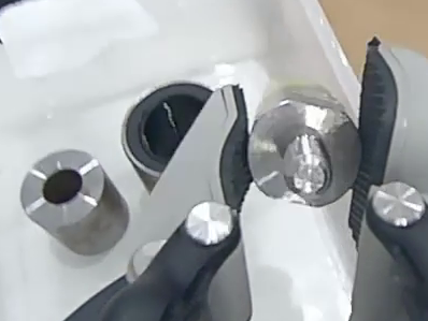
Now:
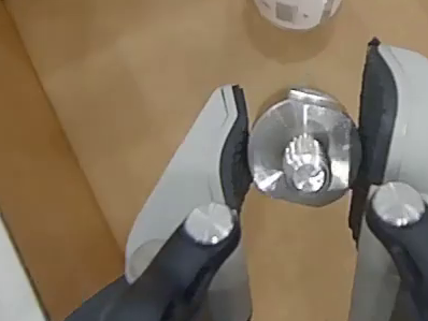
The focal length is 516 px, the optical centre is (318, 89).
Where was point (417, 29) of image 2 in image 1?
out of view
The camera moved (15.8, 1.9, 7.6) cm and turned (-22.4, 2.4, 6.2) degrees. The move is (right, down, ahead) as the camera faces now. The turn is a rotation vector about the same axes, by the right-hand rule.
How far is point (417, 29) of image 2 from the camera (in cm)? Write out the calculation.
In image 1: out of view, so can't triangulate
Estimated depth ~ 22.3 cm
